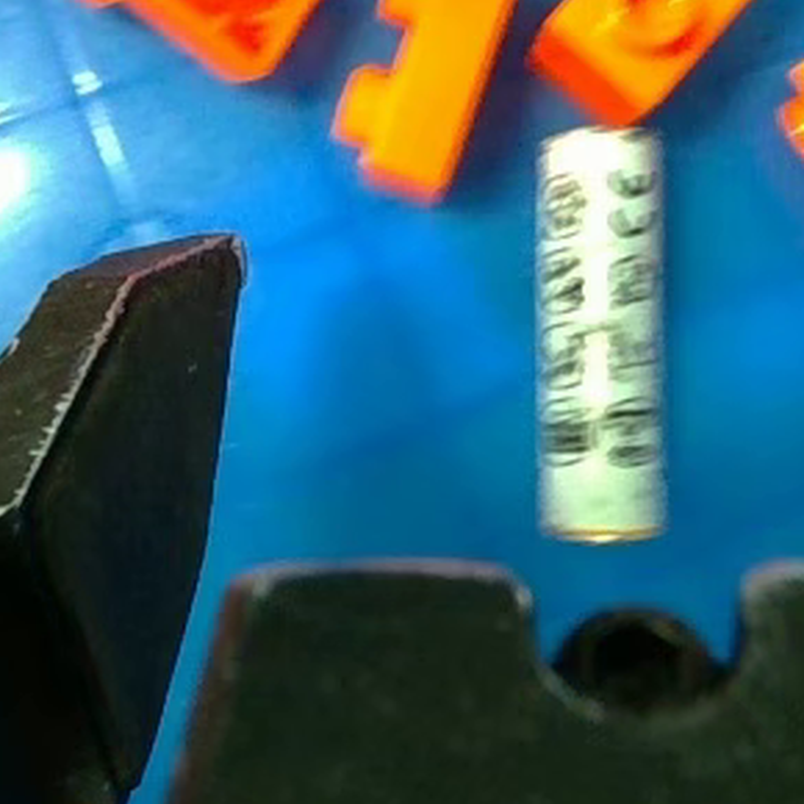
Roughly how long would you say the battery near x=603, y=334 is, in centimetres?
4.8 centimetres.
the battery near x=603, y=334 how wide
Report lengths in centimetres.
1.5 centimetres.
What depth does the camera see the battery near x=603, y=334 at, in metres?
0.127 metres.
